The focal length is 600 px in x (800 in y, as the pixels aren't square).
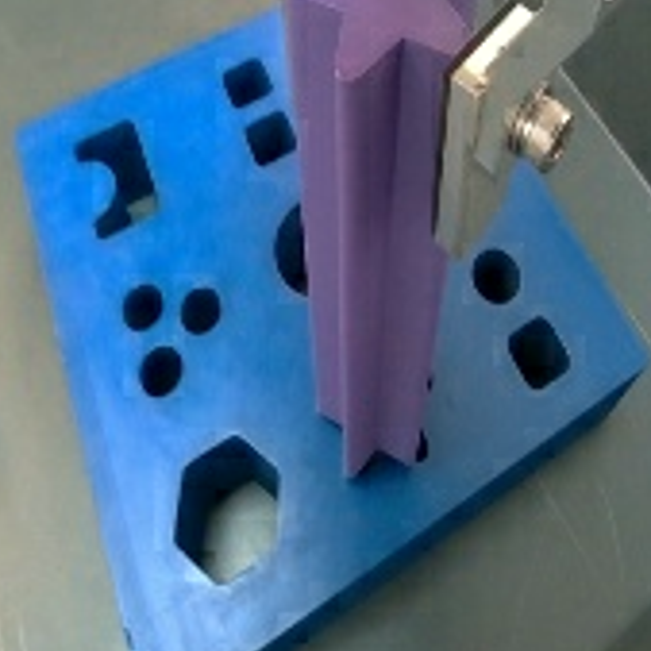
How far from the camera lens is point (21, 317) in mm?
326

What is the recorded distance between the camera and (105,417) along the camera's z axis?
253 mm

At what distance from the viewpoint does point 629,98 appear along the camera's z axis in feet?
1.112

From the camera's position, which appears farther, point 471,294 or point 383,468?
point 471,294

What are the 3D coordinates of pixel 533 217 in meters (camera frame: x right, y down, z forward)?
(0.099, -0.039, 0.279)

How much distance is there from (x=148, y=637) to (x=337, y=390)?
0.094 meters

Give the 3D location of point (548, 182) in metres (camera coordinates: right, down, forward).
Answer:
(0.133, -0.063, 0.347)

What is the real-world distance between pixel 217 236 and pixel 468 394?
0.411 ft

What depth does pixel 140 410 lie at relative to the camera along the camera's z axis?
25.4cm

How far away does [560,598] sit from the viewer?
0.269 meters

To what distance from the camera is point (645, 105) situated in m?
0.331

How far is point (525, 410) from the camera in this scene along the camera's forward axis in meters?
0.248

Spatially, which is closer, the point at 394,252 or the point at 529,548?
the point at 394,252

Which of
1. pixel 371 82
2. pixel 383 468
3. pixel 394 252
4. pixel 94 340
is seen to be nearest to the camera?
pixel 371 82

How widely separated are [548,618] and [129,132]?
0.268 m

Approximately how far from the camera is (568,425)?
0.247 meters

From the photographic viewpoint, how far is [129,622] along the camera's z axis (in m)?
0.226

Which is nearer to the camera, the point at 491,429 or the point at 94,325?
the point at 491,429

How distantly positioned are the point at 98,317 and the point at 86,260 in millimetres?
24

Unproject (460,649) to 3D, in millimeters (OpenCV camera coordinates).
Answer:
(59, 105, 264)

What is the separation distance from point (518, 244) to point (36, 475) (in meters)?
0.242

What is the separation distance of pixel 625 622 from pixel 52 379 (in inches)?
11.32

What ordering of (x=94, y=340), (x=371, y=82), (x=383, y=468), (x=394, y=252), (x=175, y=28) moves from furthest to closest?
(x=175, y=28)
(x=94, y=340)
(x=383, y=468)
(x=394, y=252)
(x=371, y=82)
